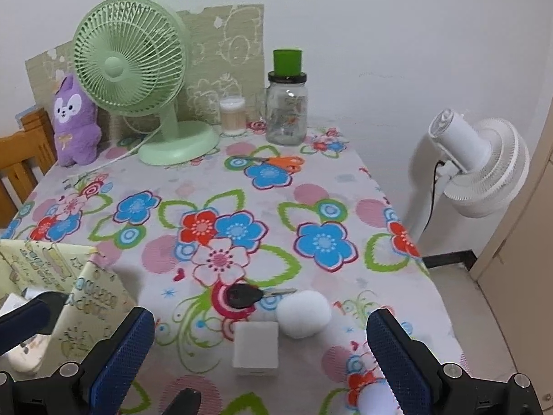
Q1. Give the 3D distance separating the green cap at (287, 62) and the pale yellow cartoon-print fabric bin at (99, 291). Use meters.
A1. 0.448 meters.

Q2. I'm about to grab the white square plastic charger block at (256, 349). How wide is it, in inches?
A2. 1.5 inches.

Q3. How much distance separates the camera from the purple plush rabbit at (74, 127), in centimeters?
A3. 47.7 centimeters.

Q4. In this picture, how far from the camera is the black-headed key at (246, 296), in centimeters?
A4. 29.1 centimeters.

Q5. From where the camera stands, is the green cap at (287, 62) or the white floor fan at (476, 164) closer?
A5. The green cap.

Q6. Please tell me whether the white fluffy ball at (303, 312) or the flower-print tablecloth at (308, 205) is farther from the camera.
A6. The flower-print tablecloth.

